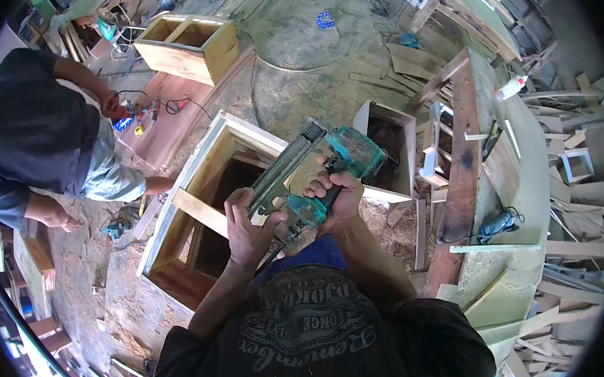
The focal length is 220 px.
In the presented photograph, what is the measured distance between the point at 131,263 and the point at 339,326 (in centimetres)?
166.1

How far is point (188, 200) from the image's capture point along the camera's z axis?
0.648 meters

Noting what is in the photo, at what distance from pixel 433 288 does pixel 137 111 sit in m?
2.097

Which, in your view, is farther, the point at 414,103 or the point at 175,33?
the point at 414,103

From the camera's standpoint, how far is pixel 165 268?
2.509ft

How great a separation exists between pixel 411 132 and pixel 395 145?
178 mm

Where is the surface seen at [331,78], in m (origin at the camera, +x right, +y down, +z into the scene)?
(0.241, -0.873, 1.555)

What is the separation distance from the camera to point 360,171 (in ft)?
1.261

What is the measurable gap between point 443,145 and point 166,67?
1.918 metres

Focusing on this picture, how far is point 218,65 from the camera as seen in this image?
120.8 centimetres

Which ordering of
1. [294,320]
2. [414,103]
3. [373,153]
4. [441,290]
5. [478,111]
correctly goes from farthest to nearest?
[414,103] → [478,111] → [441,290] → [373,153] → [294,320]

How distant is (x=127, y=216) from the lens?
1.264 m

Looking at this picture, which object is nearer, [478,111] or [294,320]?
[294,320]

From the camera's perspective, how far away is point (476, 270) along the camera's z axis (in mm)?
641

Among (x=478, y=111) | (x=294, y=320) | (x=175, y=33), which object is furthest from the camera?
(x=175, y=33)

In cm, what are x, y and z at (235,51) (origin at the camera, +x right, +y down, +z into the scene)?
(-47.5, -98.4, 126.7)

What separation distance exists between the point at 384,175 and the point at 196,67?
4.922 ft

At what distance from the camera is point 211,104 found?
137.3cm

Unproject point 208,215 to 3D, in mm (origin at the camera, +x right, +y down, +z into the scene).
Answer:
(-302, 89, 653)

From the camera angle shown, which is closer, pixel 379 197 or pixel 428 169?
pixel 428 169

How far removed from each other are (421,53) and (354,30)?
701mm

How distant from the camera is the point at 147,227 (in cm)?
118.3

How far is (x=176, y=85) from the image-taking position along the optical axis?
4.154 feet
